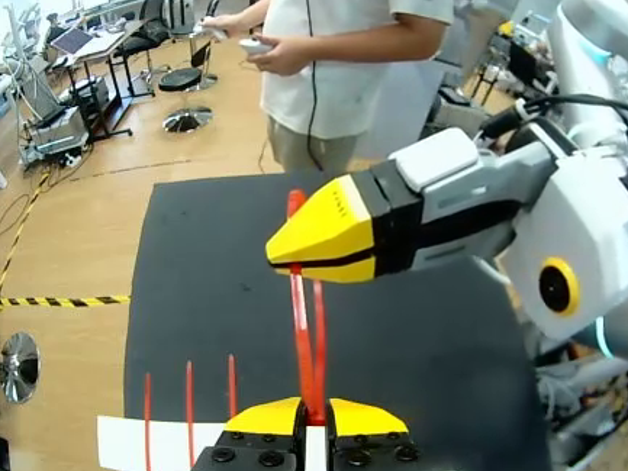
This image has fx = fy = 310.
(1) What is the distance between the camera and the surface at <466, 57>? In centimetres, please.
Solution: approx. 177 centimetres
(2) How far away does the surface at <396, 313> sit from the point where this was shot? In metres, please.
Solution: approx. 0.47 metres
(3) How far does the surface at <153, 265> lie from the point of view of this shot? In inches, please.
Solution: approx. 19 inches
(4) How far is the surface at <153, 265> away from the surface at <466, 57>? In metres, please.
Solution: approx. 2.33 metres
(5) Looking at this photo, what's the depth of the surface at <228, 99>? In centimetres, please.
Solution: approx. 229 centimetres
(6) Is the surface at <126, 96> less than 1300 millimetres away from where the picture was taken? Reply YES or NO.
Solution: NO
